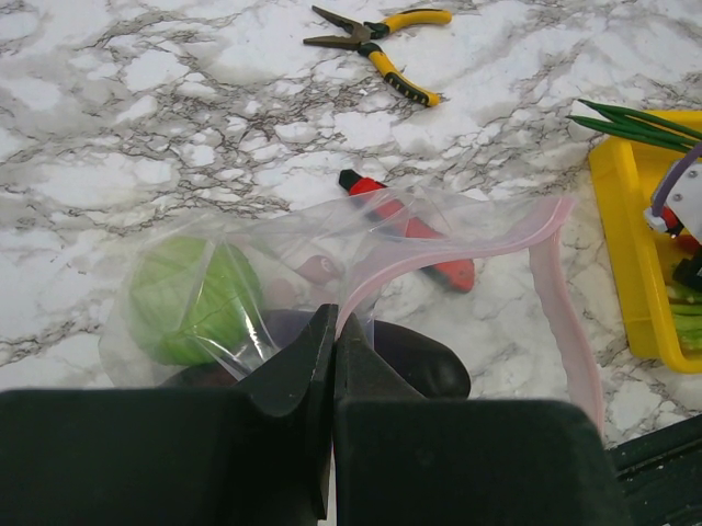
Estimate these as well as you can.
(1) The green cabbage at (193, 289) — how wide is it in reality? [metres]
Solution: That'd be about 0.085 m.
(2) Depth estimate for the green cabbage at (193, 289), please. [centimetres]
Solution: 28.7 cm from the camera.
